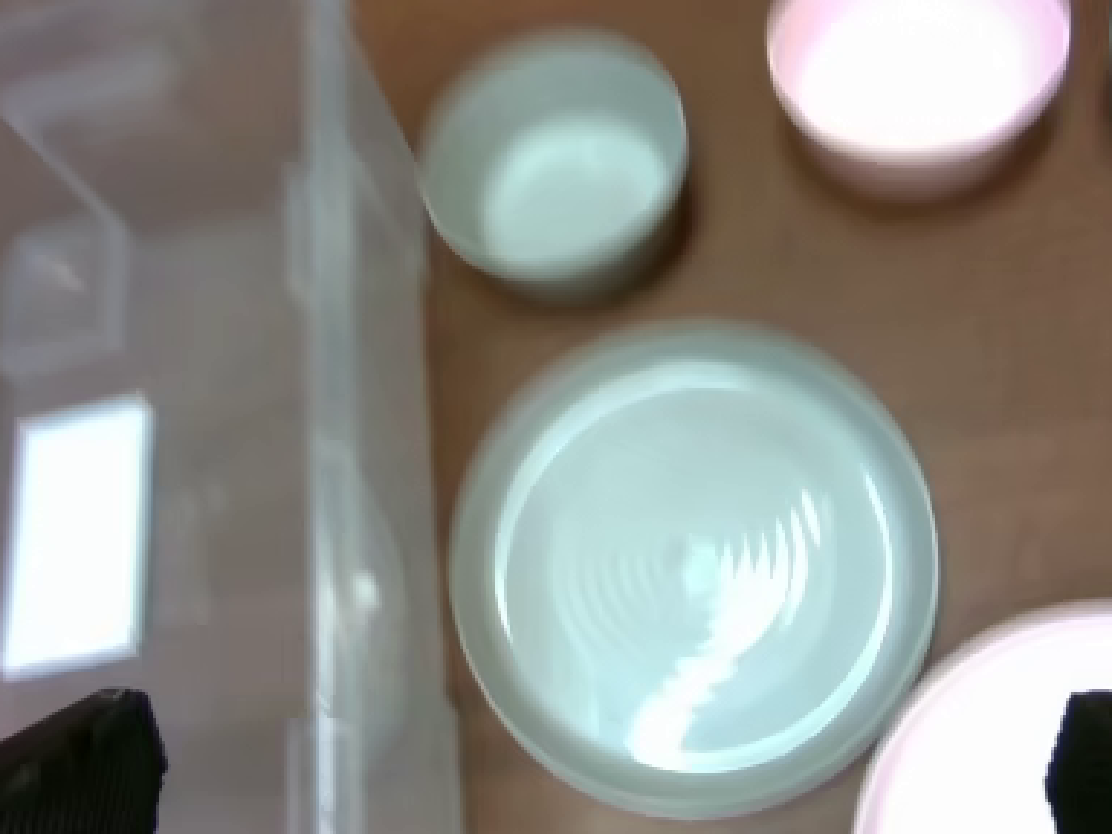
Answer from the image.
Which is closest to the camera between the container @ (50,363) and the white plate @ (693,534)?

white plate

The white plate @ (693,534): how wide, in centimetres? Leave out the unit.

19.3

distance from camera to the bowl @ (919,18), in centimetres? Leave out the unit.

42.9

